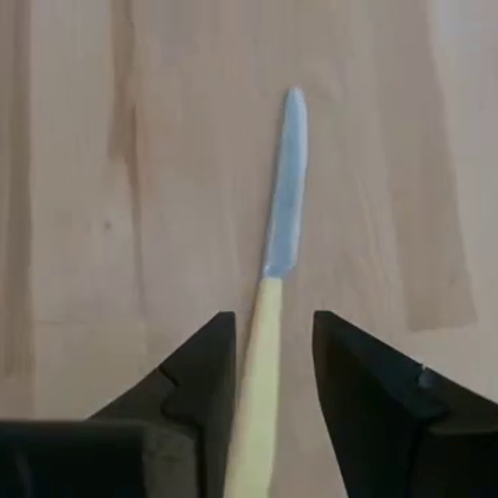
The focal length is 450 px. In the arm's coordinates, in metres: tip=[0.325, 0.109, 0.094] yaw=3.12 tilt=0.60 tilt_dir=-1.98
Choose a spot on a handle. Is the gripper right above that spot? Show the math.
Handle: at (252, 441)
Where the gripper would land: (192, 332)
Gap right in the image ≈ 0.030 m
Gap up in the image ≈ -0.050 m
Image right, in the arm's axes = (cos(yaw), sin(yaw)) = (cos(3.12), sin(3.12)) = (-1.000, 0.022)
Image up, in the arm's axes = (-sin(yaw), cos(yaw)) = (-0.022, -1.000)
Move = gap right × image right + gap up × image up = 0.030 × (-1.000, 0.022) + (-0.050) × (-0.022, -1.000) = (-0.029, 0.051) m
Target = tip + move = (0.325, 0.109) + (-0.029, 0.051) = (0.296, 0.160) m
Distance to move = √((-0.029)² + 0.051²) = 0.059 m
Lined up (within 0.02 m)? 0.059 ≥ 0.02, so no
